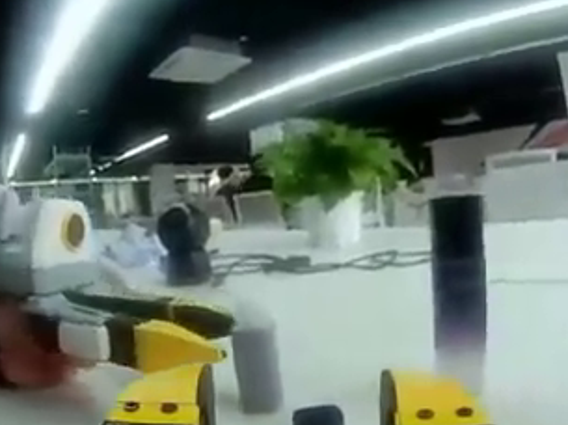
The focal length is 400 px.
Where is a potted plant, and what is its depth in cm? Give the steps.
Pixel: (323, 168)
Edge pixels: (292, 210), (387, 138)
Span in the image = √((387 − 292)² + (210 − 138)²) = 119 px
Physical span ≈ 30.8 cm
Distance = focal length × physical span ÷ span in the image = 400 × 30.8 ÷ 119 = 103.5 cm
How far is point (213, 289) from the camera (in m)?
0.60
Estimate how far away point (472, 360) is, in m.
0.20
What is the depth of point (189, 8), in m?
3.29
